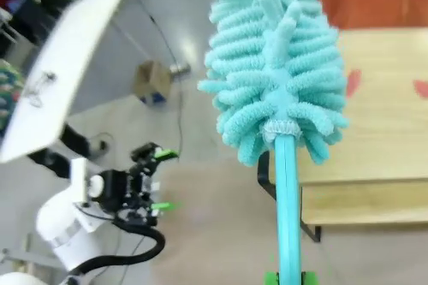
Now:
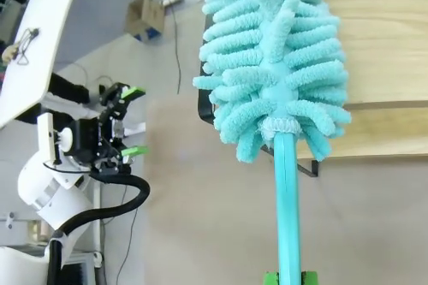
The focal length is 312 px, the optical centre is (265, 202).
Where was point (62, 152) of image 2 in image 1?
[91, 197]
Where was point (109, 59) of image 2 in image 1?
[112, 117]
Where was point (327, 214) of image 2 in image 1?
[327, 276]
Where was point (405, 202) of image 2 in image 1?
[397, 265]
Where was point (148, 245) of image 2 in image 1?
out of view
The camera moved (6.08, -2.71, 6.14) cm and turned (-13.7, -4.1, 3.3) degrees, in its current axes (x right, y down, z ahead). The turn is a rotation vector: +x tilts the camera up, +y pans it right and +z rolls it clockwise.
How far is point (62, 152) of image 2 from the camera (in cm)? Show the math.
Match in image 1: (91, 197)
Lens distortion: too large to triangulate
Depth ≈ 45.0 cm
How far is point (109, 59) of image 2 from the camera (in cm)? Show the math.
Match in image 1: (112, 117)
Lens distortion: too large to triangulate
Depth ≈ 155.7 cm
